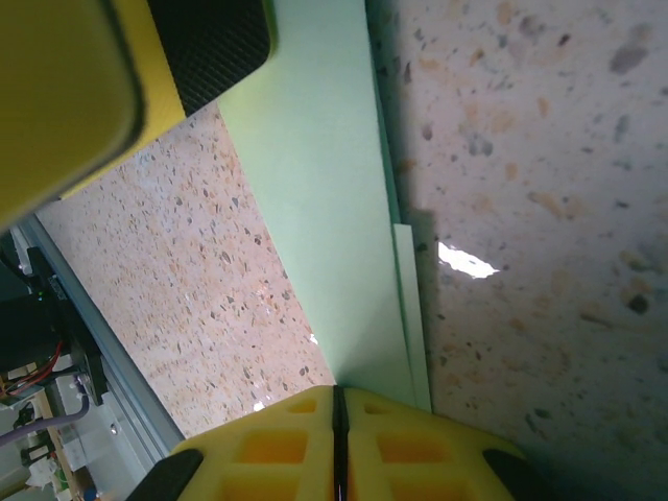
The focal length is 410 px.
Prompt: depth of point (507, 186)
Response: 56 millimetres, roughly.

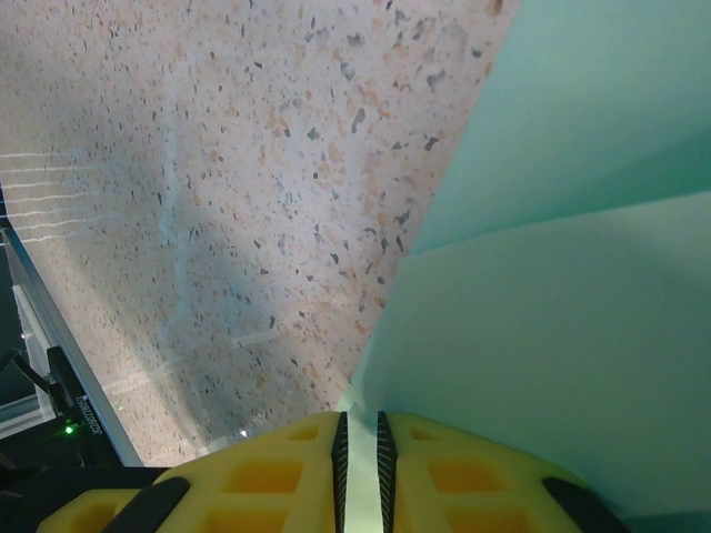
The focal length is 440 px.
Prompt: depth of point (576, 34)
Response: 53 millimetres, roughly.

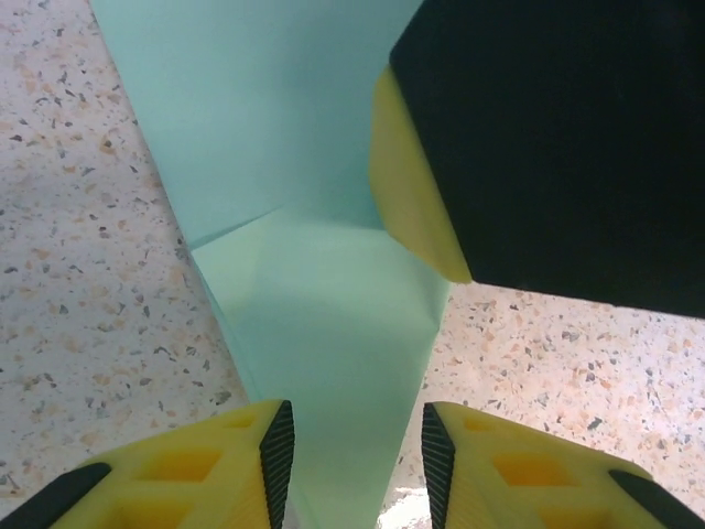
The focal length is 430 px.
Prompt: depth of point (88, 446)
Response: 110 millimetres, roughly.

